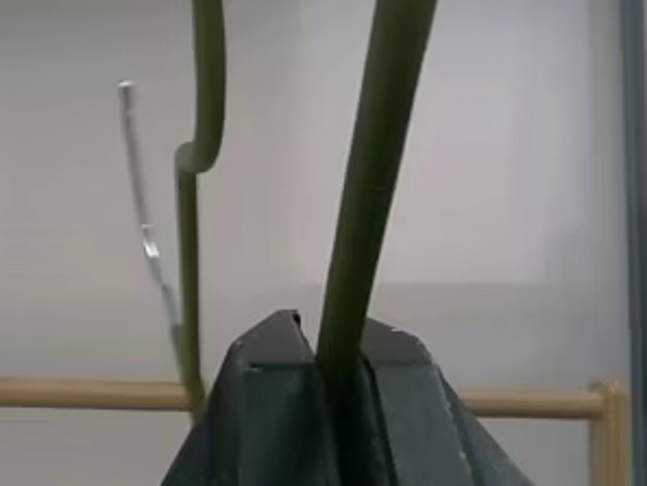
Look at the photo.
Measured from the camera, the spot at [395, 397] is 7 cm away.
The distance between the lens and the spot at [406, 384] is 8 cm.
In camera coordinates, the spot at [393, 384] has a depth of 8 cm.
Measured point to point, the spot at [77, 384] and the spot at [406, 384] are 76 cm apart.
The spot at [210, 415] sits 8 cm from the camera.
